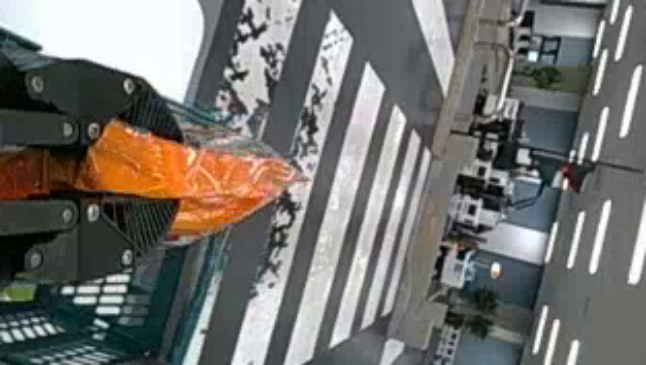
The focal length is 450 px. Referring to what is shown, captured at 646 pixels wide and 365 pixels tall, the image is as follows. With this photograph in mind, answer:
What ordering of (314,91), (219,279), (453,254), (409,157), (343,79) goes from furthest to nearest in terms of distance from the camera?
(453,254)
(409,157)
(343,79)
(314,91)
(219,279)

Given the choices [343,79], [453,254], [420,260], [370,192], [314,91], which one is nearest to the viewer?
[314,91]

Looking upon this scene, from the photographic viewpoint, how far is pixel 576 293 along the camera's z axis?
8195mm

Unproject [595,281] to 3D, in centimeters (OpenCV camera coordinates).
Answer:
(432.8, 157.5, 711.3)

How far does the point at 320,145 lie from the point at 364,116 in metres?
0.716

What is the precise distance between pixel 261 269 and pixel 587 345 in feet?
20.640

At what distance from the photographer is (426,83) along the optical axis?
4.977 meters

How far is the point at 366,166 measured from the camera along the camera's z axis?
11.967 feet

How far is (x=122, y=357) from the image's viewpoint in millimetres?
338

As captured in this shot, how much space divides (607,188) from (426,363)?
7.384m

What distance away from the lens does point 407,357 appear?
888.4 cm

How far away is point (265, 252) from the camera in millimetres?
2414

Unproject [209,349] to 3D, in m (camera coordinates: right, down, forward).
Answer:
(-0.541, 0.796, 2.143)

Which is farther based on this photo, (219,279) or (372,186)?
(372,186)

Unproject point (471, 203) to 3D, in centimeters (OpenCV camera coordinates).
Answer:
(287.5, 39.6, 868.7)

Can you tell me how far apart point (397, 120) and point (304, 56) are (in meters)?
2.052

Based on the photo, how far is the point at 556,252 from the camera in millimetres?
11965

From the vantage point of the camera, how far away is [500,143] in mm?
9030

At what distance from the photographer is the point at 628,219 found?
6129 millimetres

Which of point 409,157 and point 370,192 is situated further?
point 409,157

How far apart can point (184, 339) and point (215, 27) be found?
1.502m

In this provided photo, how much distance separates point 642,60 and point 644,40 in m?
0.431

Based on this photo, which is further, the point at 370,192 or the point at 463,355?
the point at 463,355
